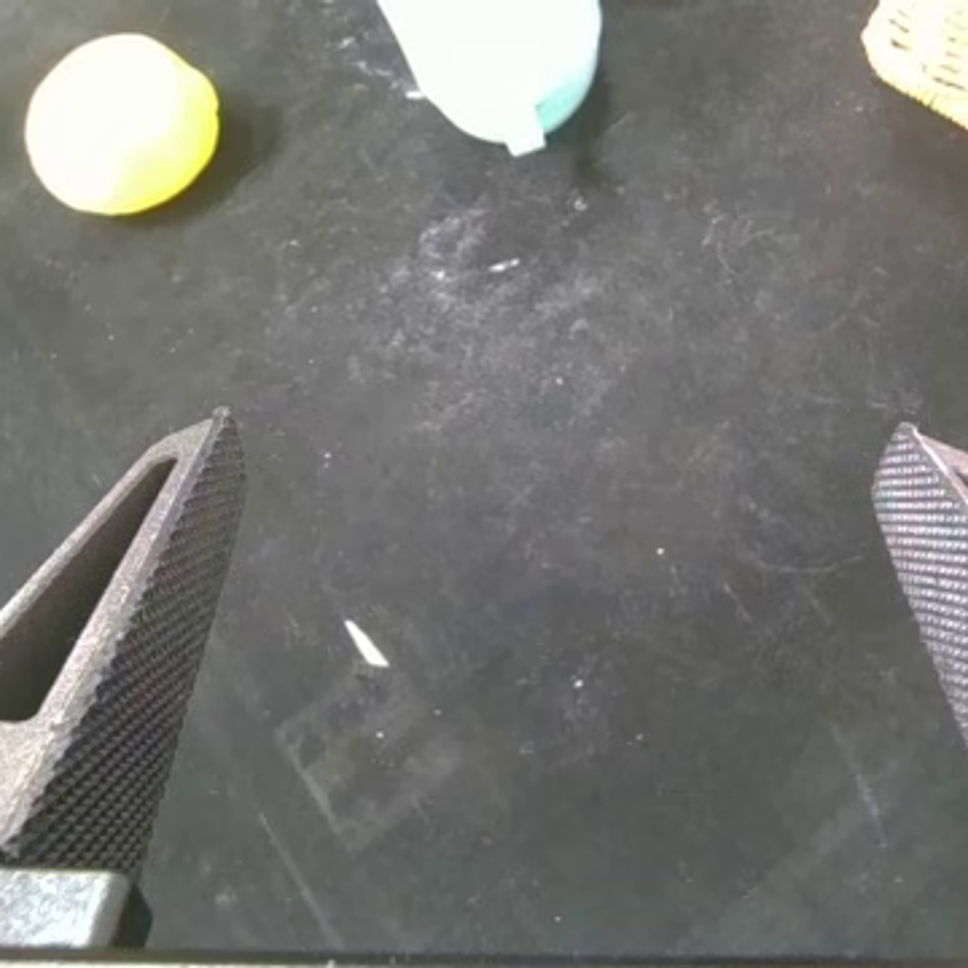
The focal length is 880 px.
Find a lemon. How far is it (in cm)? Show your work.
Pixel: (119, 133)
Edge pixels: (54, 194), (185, 63)
Span in pixels = sqrt((185 - 54)^2 + (194 - 63)^2) = 185 px
Physical span ≈ 7.9 cm
Depth = focal length * physical span / span in pixels = 880 * 7.9 / 185 = 37.6 cm
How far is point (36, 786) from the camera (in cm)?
8.1
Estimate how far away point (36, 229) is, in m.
0.41
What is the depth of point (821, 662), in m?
0.26
